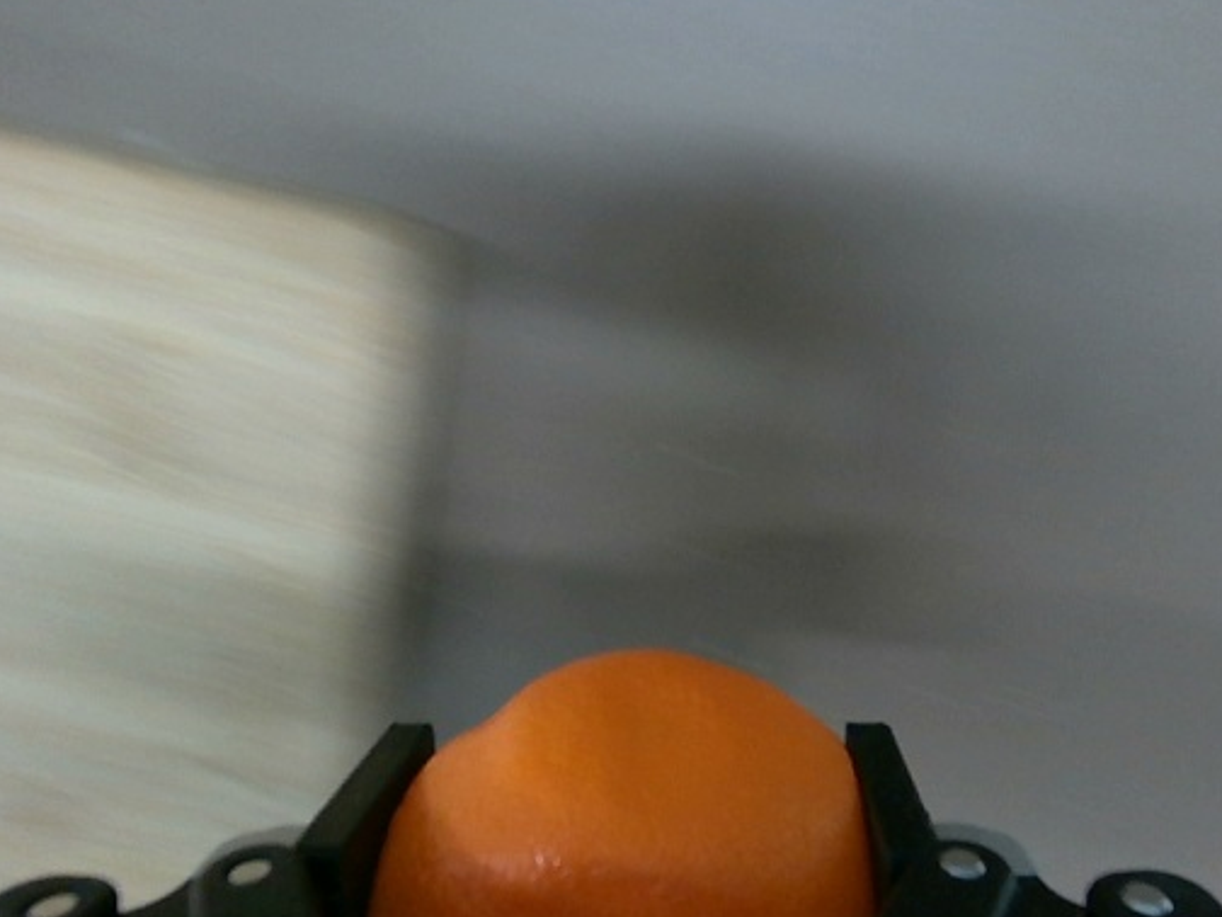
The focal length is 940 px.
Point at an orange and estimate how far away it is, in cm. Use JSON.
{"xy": [653, 818], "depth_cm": 11.0}
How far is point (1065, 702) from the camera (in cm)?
24.4
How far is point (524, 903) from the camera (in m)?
0.11
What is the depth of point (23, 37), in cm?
19.6
